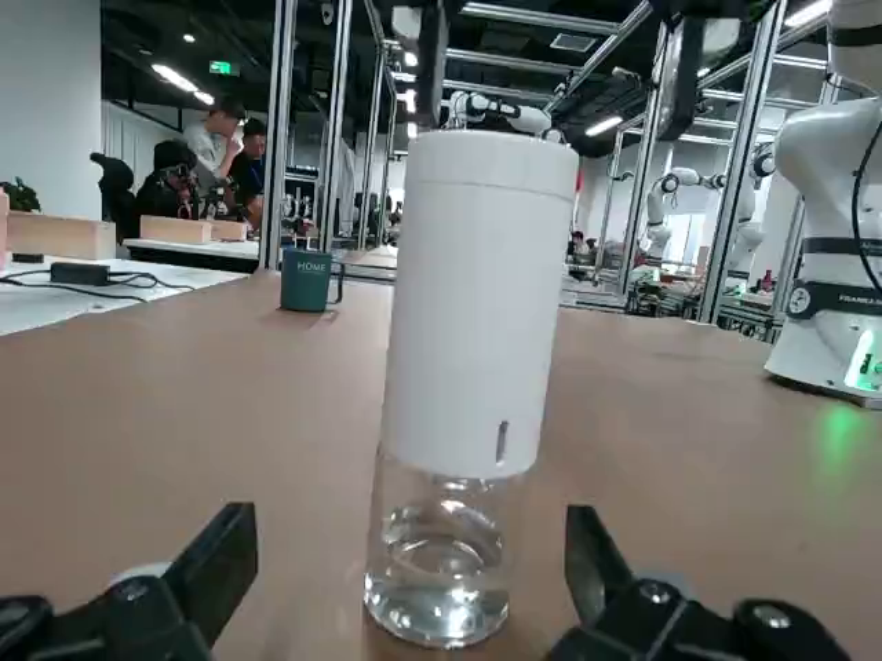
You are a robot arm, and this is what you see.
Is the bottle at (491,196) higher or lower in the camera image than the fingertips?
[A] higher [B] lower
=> A
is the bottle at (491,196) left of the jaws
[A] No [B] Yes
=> A
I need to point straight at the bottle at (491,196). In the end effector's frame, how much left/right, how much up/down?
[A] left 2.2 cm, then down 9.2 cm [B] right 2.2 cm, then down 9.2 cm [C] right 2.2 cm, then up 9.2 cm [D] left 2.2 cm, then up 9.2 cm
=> C
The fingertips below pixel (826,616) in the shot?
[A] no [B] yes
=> A
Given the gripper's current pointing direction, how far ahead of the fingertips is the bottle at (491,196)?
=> 1.4 cm
